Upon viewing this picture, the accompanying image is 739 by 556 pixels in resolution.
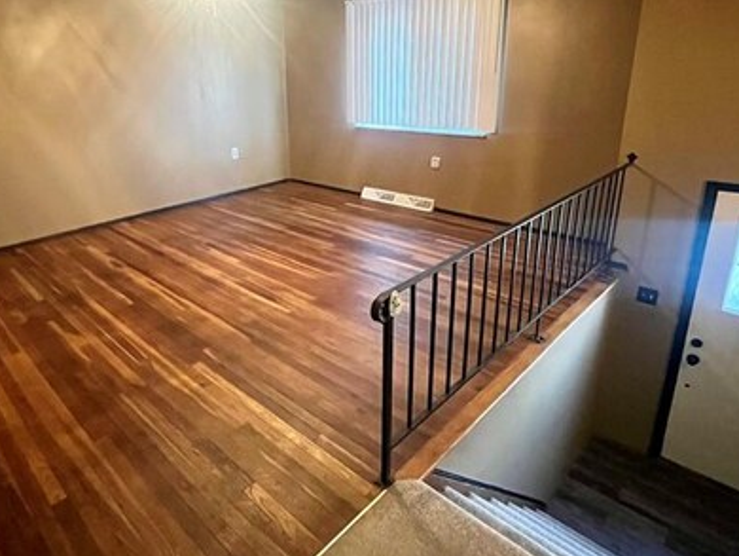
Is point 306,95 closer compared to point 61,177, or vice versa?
point 61,177

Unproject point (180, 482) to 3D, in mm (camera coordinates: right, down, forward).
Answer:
(-790, 817, 1958)

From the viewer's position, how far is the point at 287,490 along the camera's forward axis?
1.97m

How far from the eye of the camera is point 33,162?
382 cm

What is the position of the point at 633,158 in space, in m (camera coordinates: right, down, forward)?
(1.83, -0.88, 3.47)

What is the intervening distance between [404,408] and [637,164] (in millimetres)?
2489

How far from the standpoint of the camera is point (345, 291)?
3.45 metres

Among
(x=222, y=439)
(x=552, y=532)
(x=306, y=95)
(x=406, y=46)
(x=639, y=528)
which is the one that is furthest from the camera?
(x=306, y=95)

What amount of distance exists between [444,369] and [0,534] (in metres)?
2.08

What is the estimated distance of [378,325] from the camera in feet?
9.99

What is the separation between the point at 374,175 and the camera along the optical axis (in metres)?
5.46

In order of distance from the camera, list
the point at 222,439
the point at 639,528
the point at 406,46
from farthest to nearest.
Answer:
1. the point at 406,46
2. the point at 639,528
3. the point at 222,439

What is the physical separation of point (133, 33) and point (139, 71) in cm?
37

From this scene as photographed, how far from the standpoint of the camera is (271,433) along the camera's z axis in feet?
7.25

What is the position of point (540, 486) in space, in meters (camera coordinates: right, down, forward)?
(1.10, 1.34, 3.56)

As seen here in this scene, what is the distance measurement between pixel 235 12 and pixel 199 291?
141 inches

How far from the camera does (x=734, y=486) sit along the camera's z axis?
3.89 m

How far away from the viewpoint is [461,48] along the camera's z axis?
431 cm

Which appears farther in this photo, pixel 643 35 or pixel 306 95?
pixel 306 95

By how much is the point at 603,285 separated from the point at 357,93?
10.6 feet

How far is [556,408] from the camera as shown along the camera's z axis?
3455 mm

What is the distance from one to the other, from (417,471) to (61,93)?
4310 millimetres

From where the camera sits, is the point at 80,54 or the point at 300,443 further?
the point at 80,54
